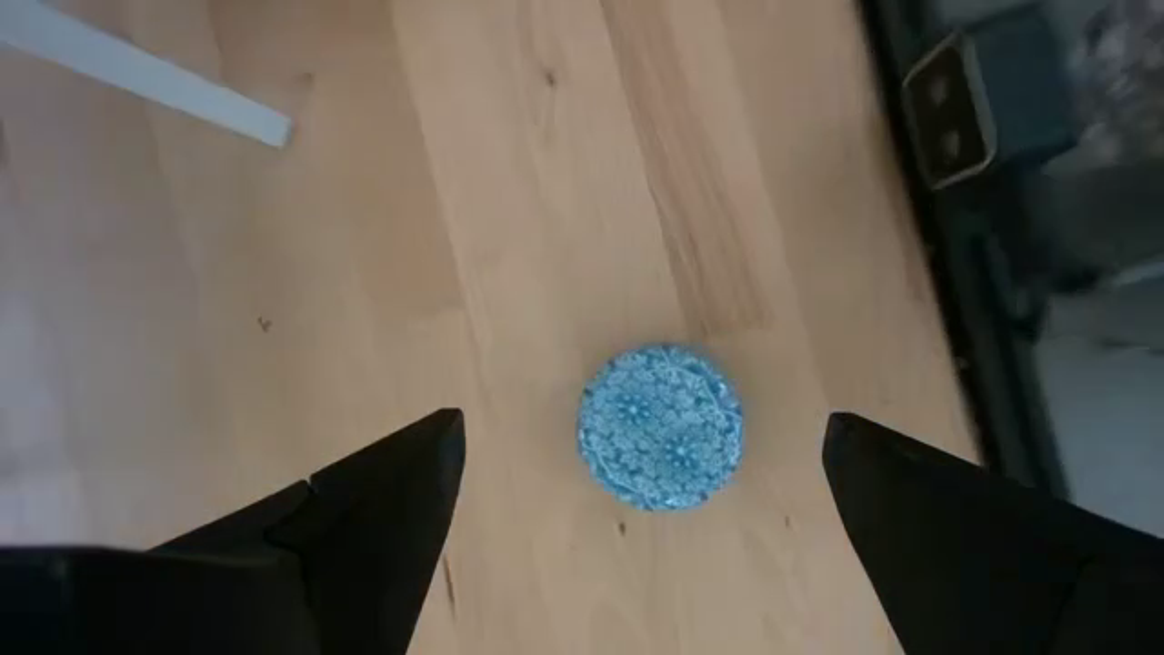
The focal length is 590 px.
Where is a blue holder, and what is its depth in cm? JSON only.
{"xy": [662, 424], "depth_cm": 21.6}
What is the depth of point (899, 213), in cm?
23.7
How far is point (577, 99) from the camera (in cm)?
26.0
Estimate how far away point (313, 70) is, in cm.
28.4
